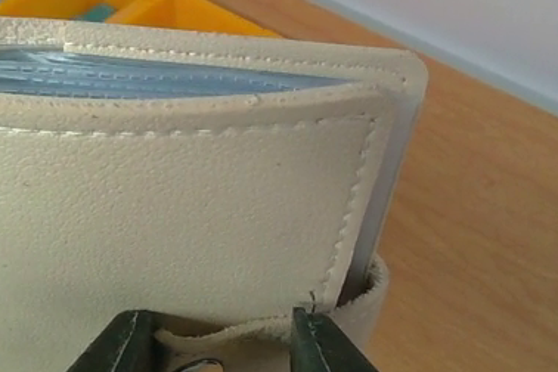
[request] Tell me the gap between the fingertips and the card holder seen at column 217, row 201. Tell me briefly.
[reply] Estimated at 2.9 cm.
